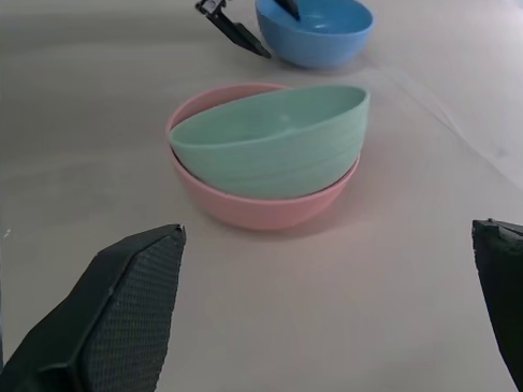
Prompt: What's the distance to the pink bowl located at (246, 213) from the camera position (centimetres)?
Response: 27.0

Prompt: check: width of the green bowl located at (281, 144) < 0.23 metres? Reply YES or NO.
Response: YES

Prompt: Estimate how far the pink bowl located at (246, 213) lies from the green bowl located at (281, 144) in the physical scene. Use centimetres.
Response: 5.4

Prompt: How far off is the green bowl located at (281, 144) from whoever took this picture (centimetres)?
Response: 24.2

